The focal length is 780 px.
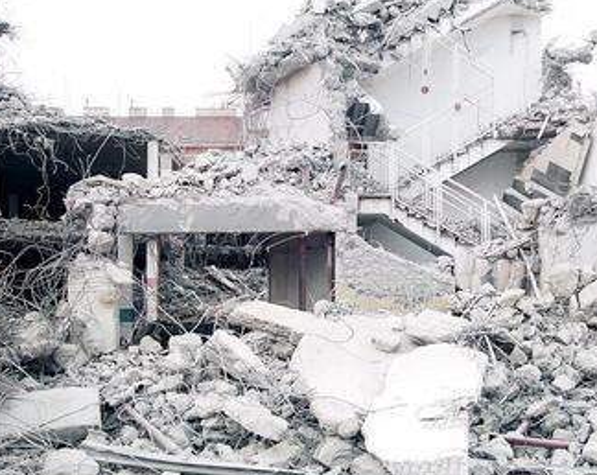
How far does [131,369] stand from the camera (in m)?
10.3

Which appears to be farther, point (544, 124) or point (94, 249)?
point (544, 124)

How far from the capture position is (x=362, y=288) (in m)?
14.4

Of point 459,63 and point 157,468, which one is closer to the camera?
point 157,468

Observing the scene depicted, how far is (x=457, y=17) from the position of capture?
1954 centimetres

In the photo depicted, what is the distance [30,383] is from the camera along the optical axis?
9657mm

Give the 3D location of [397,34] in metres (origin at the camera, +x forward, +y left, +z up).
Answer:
(18.93, -2.44, 5.05)

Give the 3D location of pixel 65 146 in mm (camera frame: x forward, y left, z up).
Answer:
(17244, 5047, 2003)

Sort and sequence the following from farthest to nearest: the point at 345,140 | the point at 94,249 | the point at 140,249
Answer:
the point at 345,140, the point at 140,249, the point at 94,249

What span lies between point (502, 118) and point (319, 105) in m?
5.30

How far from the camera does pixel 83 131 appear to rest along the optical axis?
616 inches

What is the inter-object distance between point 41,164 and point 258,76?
5.80 m

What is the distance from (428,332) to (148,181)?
20.2 feet

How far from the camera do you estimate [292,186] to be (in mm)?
14710

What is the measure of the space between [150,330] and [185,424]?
409 centimetres

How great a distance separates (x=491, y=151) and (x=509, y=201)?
1.86m

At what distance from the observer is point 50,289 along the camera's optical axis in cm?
1270

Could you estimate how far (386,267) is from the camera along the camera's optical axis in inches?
569

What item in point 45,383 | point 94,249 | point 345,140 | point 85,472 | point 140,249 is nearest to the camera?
point 85,472

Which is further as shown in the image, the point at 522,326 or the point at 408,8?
the point at 408,8

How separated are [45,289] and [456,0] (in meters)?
12.4

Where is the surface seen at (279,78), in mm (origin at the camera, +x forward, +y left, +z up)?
(20189, 496, 4167)

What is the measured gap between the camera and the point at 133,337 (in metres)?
12.5
